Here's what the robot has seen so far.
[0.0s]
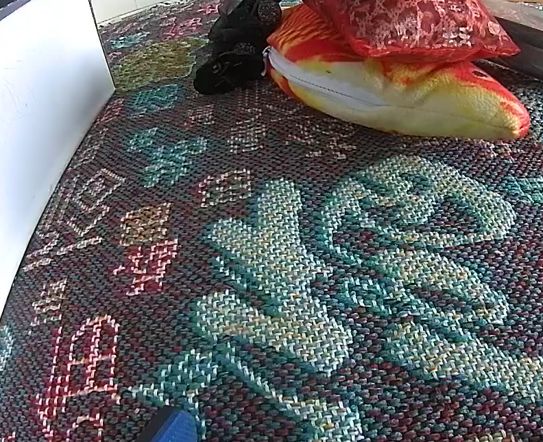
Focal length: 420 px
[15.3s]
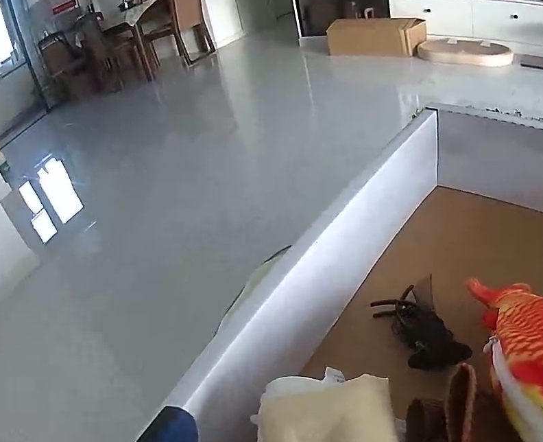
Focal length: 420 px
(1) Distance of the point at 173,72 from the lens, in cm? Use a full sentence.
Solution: The point at 173,72 sits 383 cm from the camera.
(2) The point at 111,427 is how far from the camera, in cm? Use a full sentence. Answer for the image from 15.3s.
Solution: The distance between the lens and the point at 111,427 is 106 cm.
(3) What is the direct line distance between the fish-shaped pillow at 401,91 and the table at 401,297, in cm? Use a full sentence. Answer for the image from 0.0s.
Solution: The vector from the fish-shaped pillow at 401,91 to the table at 401,297 has a length of 9 cm.
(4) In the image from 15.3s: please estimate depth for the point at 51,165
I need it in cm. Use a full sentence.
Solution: The point at 51,165 has a depth from the camera of 285 cm.
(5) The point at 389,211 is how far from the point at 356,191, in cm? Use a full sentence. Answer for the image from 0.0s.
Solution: As the crow flies, the point at 356,191 to the point at 389,211 is 2 cm.
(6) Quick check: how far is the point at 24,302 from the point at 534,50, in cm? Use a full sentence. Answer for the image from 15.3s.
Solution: Going straight from the point at 24,302 to the point at 534,50 covers 316 cm.
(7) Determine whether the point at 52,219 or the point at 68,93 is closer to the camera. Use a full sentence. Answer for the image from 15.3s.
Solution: Comparing the point at 52,219 and the point at 68,93, the smaller distance from the camera belongs to the point at 52,219.
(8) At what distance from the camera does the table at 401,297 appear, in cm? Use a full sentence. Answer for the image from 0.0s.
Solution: From where the picture was taken, the table at 401,297 is about 13 cm away.
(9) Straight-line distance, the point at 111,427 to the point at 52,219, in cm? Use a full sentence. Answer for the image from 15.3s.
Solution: The Euclidean distance from the point at 111,427 to the point at 52,219 measures 144 cm.
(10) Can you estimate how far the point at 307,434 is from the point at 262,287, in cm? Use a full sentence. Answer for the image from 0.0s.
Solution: The distance from the point at 262,287 to the point at 307,434 is 5 cm.
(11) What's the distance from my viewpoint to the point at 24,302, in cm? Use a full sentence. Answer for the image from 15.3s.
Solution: Seen from the camera, the point at 24,302 lies at a depth of 164 cm.
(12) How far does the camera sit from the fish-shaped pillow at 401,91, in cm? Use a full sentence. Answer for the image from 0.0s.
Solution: The camera is separated from the fish-shaped pillow at 401,91 by 16 cm.
